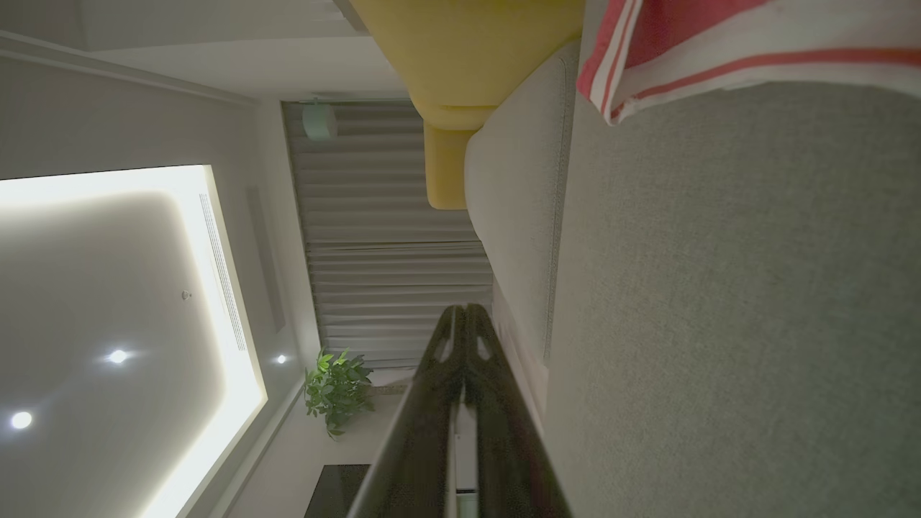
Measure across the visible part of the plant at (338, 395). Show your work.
Real size ≈ 70.5 cm
Endpoints: (337, 359), (340, 435)
Size in pixels = √((340 − 337)² + (435 − 359)²) = 76 px
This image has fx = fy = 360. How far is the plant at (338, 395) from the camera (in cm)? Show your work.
Depth = focal length × real size ÷ size in pixels = 360 × 70.5 ÷ 76 = 333.9 cm
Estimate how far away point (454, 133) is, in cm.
253.3
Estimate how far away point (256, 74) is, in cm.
214.2
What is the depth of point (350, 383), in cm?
343.7
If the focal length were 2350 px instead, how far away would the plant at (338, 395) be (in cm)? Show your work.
Depth = focal length × real size ÷ size in pixels = 2350 × 70.5 ÷ 76 = 2179.9 cm
